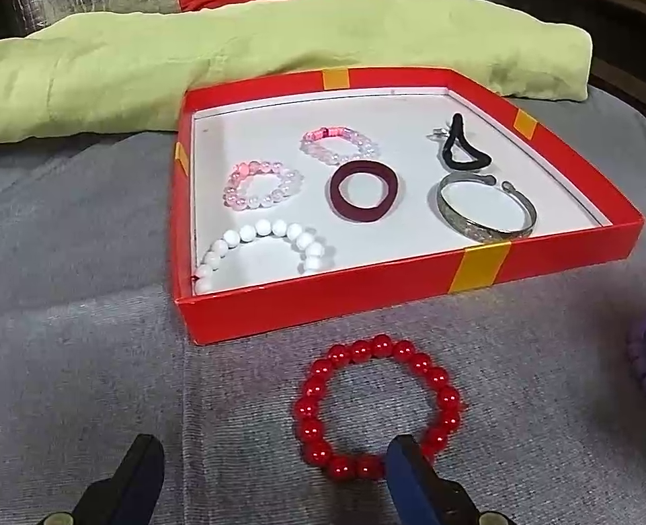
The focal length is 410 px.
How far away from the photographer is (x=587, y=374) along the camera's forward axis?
6.03 inches

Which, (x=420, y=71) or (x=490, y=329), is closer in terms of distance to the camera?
(x=490, y=329)

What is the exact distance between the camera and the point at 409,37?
0.410m

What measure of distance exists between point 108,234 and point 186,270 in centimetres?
9.6

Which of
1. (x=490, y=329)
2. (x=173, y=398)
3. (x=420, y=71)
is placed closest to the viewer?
(x=173, y=398)

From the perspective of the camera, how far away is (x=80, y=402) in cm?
15.1

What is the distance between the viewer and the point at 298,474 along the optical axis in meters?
0.128

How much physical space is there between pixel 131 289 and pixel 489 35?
0.454 metres

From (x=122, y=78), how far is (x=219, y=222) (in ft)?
0.626

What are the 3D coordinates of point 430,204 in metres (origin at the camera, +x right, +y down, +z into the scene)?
(0.064, -0.036, 0.239)

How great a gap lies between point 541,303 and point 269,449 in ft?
0.480

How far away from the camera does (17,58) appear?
27.3 cm

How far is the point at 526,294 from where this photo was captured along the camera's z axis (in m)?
0.189

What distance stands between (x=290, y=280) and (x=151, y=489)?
0.093 m

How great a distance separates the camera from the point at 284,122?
33.2 cm

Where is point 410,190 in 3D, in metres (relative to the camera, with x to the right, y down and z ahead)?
(0.054, -0.045, 0.250)

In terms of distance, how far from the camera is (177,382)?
16.0 cm

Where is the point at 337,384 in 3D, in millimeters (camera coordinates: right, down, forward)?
(6, 48, 156)

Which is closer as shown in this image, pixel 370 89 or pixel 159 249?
pixel 159 249

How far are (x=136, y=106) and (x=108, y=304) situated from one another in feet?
0.699

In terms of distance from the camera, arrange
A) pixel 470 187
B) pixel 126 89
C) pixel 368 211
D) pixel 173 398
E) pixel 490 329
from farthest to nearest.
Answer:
pixel 126 89
pixel 470 187
pixel 368 211
pixel 490 329
pixel 173 398

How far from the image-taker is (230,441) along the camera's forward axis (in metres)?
0.138

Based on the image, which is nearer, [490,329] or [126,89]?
[490,329]
